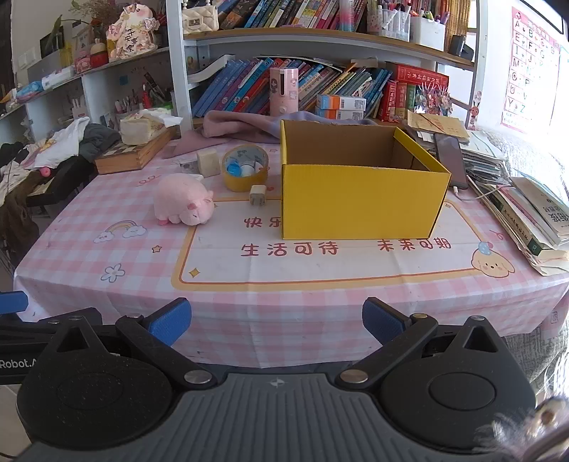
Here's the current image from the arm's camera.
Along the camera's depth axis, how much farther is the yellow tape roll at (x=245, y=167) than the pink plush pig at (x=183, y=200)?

5.2 in

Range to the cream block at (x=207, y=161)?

20.8 in

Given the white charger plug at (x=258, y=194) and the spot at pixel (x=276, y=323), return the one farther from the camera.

the white charger plug at (x=258, y=194)

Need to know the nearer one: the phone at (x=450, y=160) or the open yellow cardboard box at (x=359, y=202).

the open yellow cardboard box

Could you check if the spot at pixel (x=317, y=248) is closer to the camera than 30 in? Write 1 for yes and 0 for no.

1

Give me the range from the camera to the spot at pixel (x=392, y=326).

3.9 in

